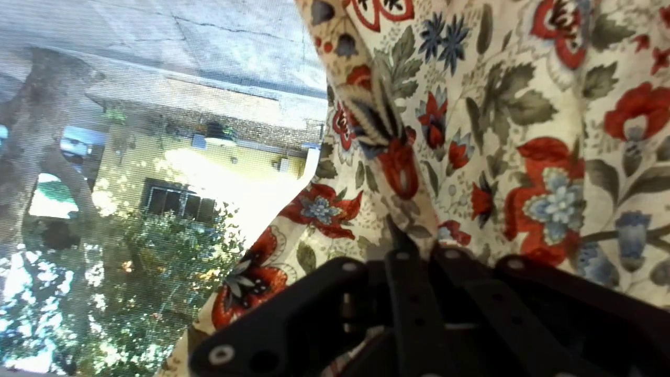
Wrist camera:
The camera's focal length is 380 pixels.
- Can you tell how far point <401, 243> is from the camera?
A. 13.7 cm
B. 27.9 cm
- A
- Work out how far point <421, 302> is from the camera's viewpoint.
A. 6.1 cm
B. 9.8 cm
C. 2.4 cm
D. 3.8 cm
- B
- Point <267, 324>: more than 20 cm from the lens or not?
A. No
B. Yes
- A
